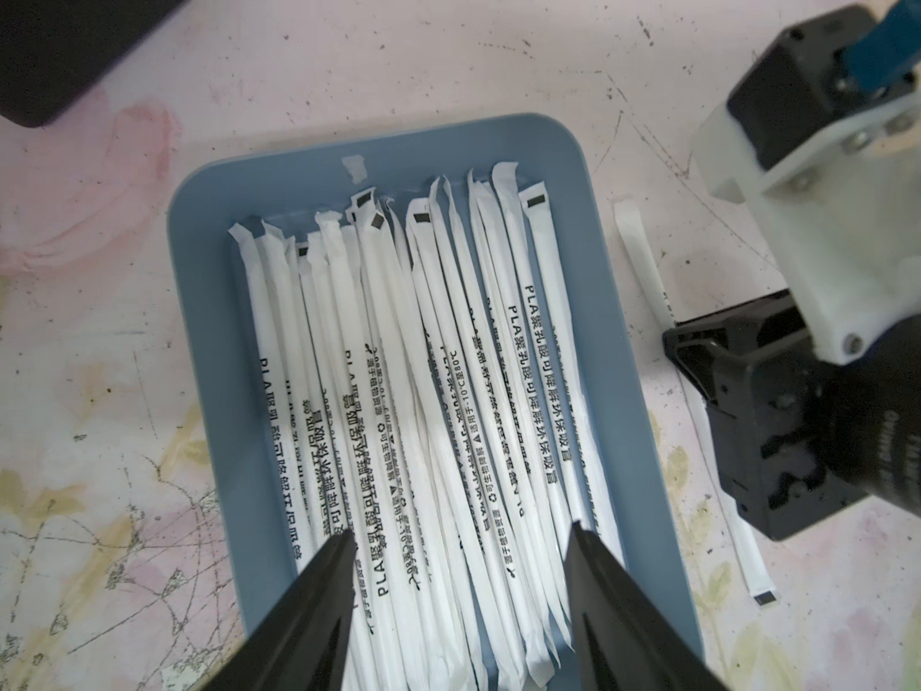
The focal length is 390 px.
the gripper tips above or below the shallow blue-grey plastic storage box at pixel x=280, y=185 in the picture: Below.
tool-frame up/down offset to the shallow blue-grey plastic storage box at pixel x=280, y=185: 6.6 cm up.
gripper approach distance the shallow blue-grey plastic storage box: 13.1 cm.
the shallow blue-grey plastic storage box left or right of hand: Left.
